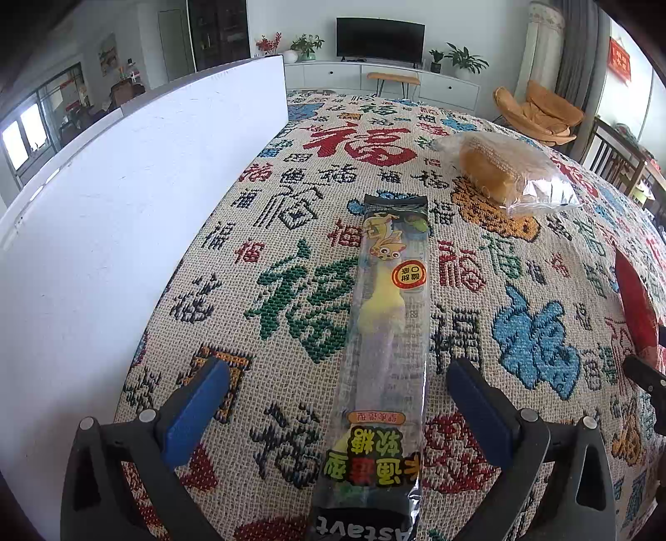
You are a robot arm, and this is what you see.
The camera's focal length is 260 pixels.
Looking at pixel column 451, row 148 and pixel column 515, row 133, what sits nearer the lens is pixel column 451, row 148.
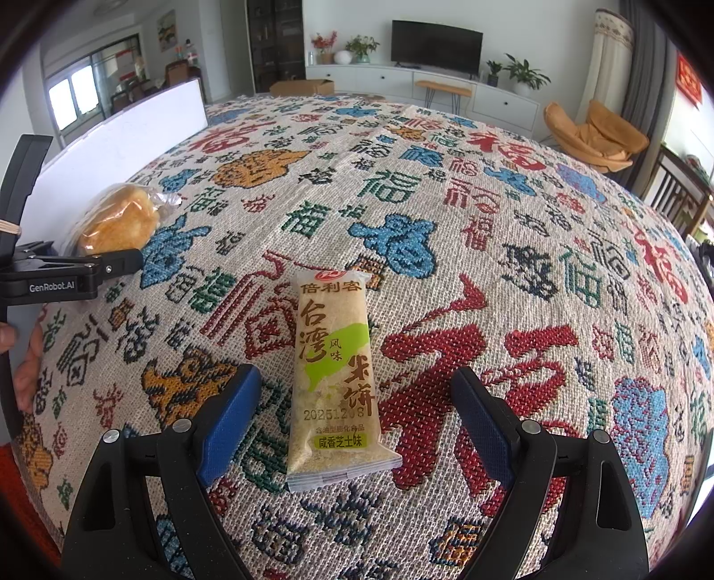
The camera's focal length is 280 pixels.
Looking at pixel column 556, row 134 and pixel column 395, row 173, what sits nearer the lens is pixel column 395, row 173.
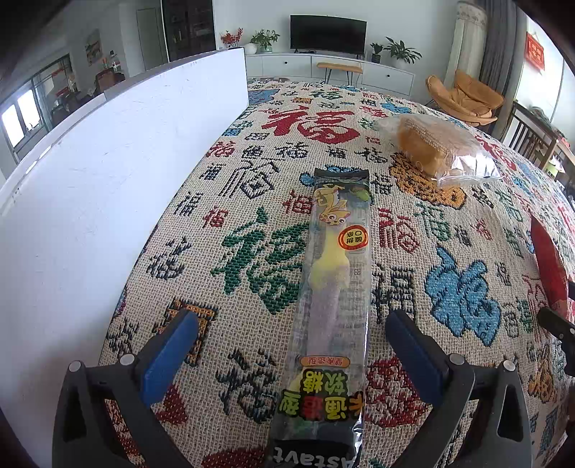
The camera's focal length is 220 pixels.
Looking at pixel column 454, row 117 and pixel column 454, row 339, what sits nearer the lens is pixel column 454, row 339.
